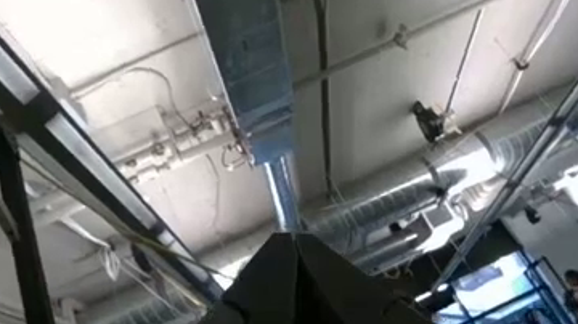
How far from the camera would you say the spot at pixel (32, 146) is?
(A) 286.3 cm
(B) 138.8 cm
(B) 138.8 cm
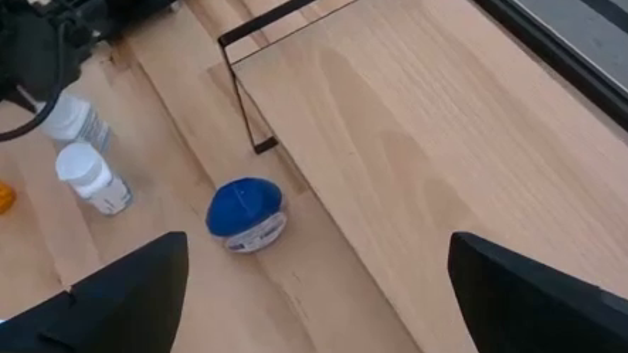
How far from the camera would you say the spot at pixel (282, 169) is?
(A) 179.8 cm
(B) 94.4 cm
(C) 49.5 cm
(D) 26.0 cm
(C) 49.5 cm
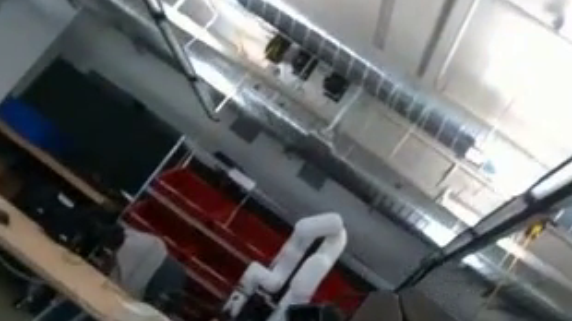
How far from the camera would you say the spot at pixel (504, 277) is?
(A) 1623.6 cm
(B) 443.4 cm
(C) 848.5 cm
(B) 443.4 cm
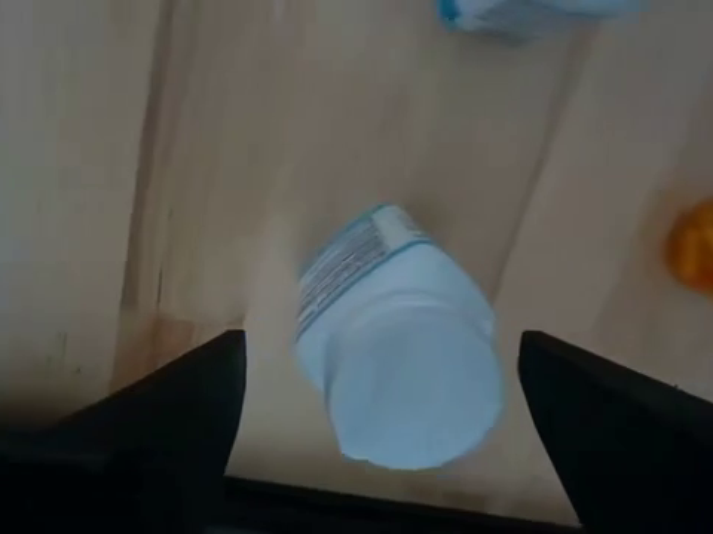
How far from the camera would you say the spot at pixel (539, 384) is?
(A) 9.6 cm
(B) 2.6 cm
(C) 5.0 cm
(A) 9.6 cm
